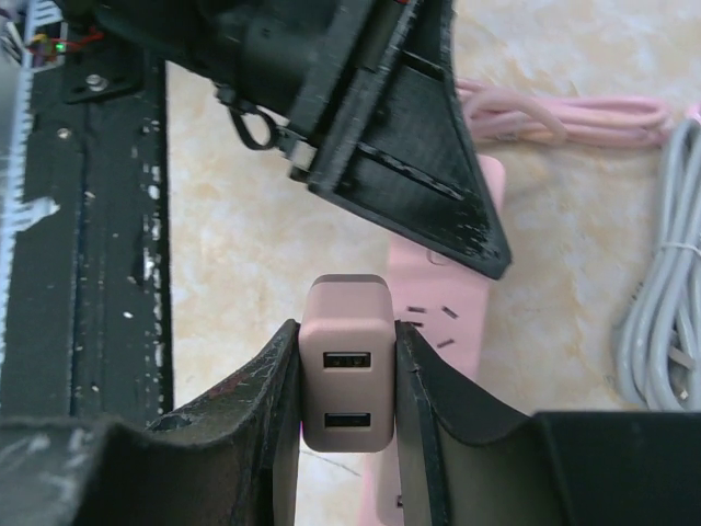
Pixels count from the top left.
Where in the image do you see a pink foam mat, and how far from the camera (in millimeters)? Can't see any pink foam mat
Which one's nearer, pixel (681, 225) or pixel (239, 69)? pixel (239, 69)
Give a pixel on a pink plug, and its distance along the optical axis in millimeters. (346, 373), 124 mm
